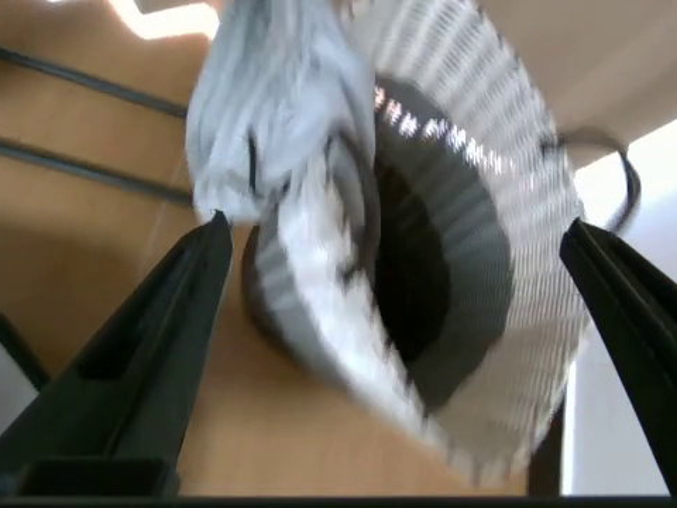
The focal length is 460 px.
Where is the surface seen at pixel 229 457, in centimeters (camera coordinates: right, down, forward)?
(-15.8, 29.7, 66.9)

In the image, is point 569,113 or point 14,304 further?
point 569,113

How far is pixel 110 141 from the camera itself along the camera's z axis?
712 millimetres

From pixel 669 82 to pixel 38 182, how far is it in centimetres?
100.3

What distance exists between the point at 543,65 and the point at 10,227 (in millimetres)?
884

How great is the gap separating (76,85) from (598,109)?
2.924 ft

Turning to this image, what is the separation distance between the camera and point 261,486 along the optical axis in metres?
0.674

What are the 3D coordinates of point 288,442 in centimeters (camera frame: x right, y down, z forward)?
(-7.4, 28.7, 69.5)

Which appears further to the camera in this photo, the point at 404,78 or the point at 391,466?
the point at 391,466

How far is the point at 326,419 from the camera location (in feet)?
2.365

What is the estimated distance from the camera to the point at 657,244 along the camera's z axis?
0.790 m

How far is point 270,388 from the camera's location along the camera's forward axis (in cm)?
70.2

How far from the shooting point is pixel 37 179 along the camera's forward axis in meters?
0.674

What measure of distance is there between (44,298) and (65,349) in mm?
77

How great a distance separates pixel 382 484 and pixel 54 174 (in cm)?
69.0

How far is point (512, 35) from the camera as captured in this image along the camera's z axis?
0.741 metres

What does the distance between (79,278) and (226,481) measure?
1.181ft

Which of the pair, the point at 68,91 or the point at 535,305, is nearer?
the point at 535,305

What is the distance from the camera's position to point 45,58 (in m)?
0.700

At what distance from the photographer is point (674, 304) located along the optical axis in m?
0.113

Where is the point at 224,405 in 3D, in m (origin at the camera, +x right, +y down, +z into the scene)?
(-0.165, 0.223, 0.678)
